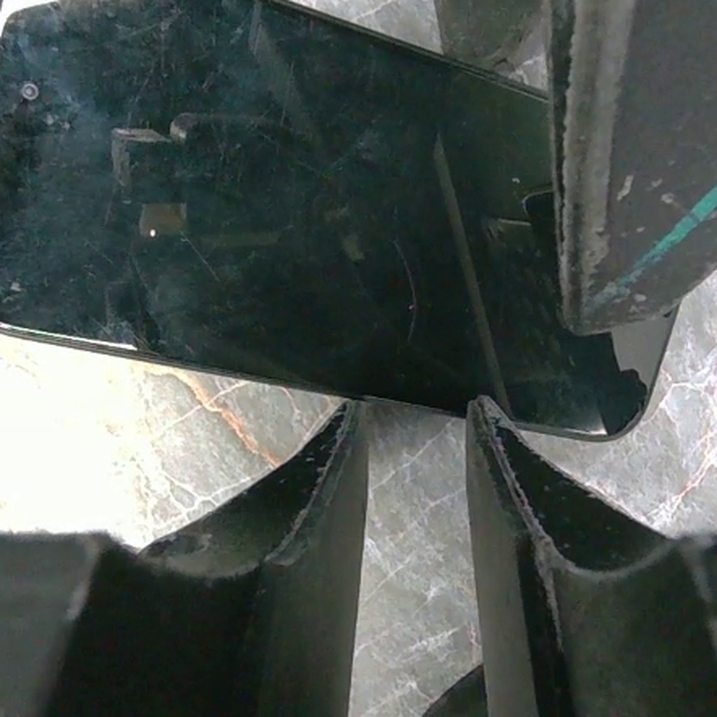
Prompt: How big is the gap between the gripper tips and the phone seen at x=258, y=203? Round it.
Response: 5 cm

